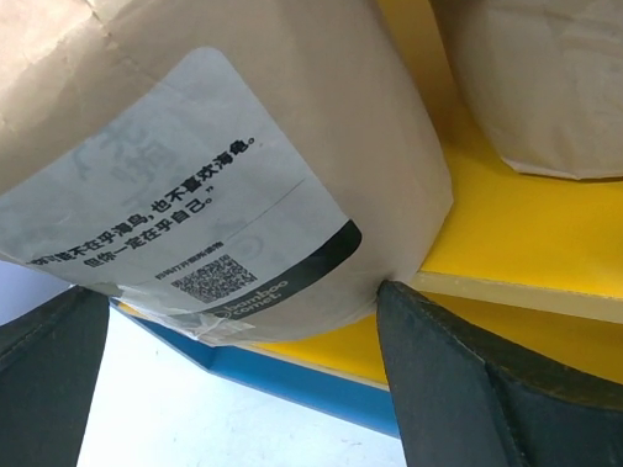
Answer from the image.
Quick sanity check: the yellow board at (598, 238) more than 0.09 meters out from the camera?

yep

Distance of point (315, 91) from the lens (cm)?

9.6 centimeters

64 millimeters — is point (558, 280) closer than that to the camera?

nope

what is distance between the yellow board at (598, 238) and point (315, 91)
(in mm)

86 millimeters

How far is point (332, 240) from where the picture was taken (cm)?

11.9 centimeters

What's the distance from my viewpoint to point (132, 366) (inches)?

21.8 inches

